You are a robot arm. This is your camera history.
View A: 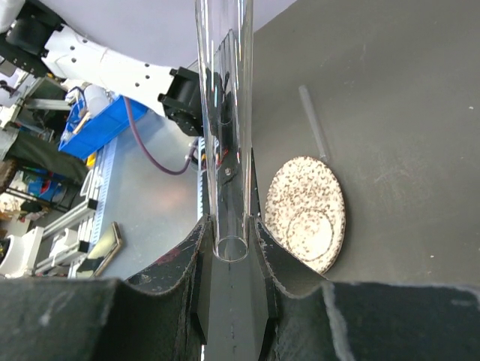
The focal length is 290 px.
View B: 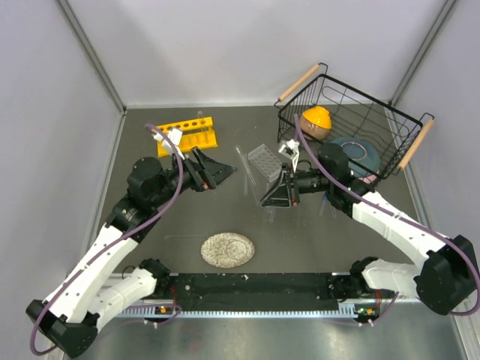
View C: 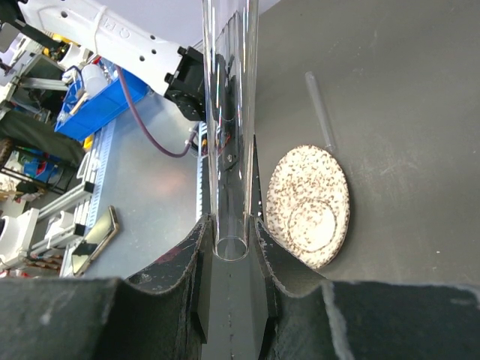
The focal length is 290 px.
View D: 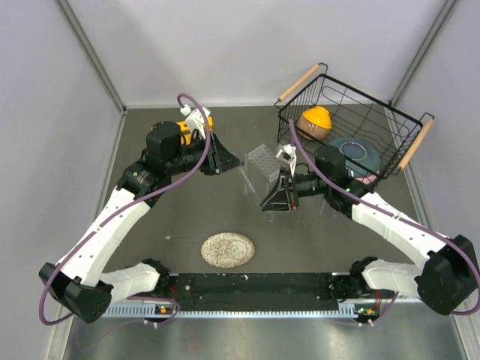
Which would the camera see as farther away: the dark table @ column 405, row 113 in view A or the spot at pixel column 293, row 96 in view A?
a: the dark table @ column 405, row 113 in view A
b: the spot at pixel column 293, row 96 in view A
b
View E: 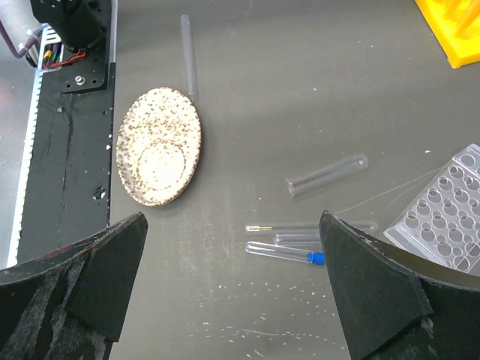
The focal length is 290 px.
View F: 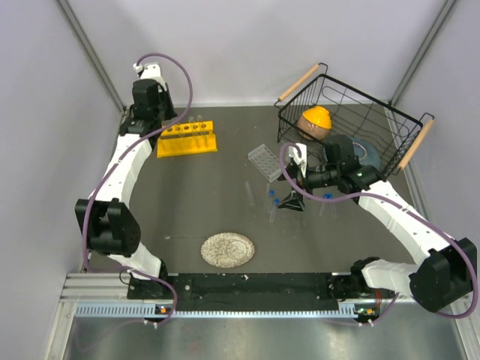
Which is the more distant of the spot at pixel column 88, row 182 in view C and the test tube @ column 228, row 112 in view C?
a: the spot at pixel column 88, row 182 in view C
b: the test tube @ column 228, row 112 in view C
a
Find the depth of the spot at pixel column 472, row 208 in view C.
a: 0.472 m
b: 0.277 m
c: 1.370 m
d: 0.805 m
b
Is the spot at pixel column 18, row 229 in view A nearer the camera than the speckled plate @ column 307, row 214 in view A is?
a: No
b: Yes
a
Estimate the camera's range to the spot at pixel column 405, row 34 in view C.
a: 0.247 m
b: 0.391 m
b
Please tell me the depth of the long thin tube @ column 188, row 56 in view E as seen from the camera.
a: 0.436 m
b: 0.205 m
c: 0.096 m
a
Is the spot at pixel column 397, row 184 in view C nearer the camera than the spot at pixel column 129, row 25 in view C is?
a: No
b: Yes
b
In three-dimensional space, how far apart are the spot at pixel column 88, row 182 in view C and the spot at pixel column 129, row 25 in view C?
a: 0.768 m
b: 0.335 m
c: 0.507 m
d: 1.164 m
c
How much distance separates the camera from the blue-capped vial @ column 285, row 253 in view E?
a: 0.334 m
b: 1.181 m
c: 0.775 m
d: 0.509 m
a
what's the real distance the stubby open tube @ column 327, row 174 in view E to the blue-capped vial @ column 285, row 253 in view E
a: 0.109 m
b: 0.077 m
a
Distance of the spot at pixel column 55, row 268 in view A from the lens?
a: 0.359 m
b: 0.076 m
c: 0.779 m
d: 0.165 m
c
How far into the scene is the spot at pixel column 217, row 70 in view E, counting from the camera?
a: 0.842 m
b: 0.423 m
b
